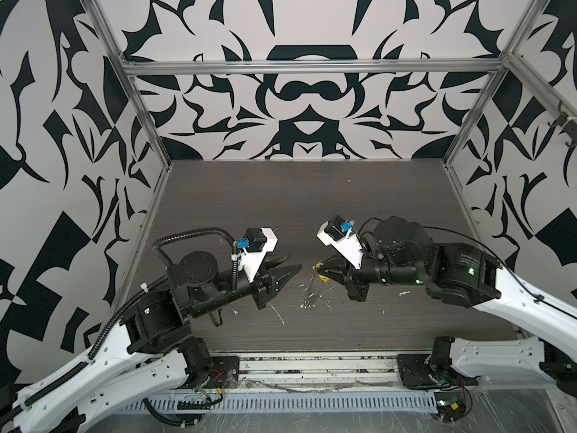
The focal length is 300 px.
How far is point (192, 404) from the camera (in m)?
0.732
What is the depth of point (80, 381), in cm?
42.3
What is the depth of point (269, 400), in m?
0.715
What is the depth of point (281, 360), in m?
0.778
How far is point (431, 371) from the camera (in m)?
0.724
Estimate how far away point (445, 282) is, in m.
0.425
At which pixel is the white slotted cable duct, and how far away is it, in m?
(425, 400), 0.714 m
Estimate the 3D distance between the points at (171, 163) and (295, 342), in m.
0.867
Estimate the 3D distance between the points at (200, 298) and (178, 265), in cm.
6.3
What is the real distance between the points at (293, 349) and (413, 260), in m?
0.504
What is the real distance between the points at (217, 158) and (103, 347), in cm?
90.8
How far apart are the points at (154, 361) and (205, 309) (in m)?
0.238
